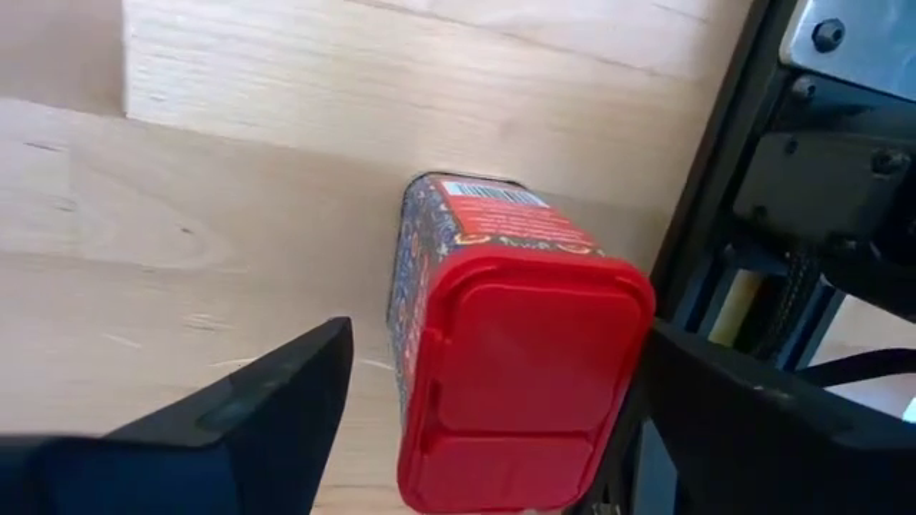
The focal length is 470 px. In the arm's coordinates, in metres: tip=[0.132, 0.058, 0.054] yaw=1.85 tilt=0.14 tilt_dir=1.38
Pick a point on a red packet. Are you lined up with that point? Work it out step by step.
Red packet: at (510, 356)
Spot straight below the gripper: (502, 336)
Offset right in the image: about -0.002 m
Offset up in the image: about 0.006 m, ignoring height (the point only appears below the landing spot because of the viewpoint)
Image right, in the arm's axes = (cos(yaw), sin(yaw)) = (cos(1.85), sin(1.85)) = (-0.276, 0.961)
Image up, in the arm's axes = (-sin(yaw), cos(yaw)) = (-0.961, -0.276)
Move = offset right * image right + offset up * image up = -0.002 * (-0.276, 0.961) + 0.006 * (-0.961, -0.276) = (-0.005, -0.004) m
Target = tip + move = (0.132, 0.058) + (-0.005, -0.004) = (0.127, 0.054) m
Length of the move = sqrt((-0.005)^2 + (-0.004)^2) = 0.006 m
Lined up (within 0.02 m)? 0.006 < 0.02, so yes
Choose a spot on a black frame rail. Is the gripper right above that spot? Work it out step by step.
Black frame rail: at (730, 170)
Spot straight below the gripper: (502, 336)
Offset right in the image: about 0.087 m
Offset up in the image: about 0.025 m
Image right, in the arm's axes = (cos(yaw), sin(yaw)) = (cos(1.85), sin(1.85)) = (-0.276, 0.961)
Image up, in the arm's axes = (-sin(yaw), cos(yaw)) = (-0.961, -0.276)
Move = offset right * image right + offset up * image up = 0.087 * (-0.276, 0.961) + 0.025 * (-0.961, -0.276) = (-0.048, 0.077) m
Target = tip + move = (0.132, 0.058) + (-0.048, 0.077) = (0.084, 0.135) m
Length of the move = sqrt((-0.048)^2 + 0.077^2) = 0.091 m
Lined up (within 0.02 m)? 0.091 >= 0.02, so no
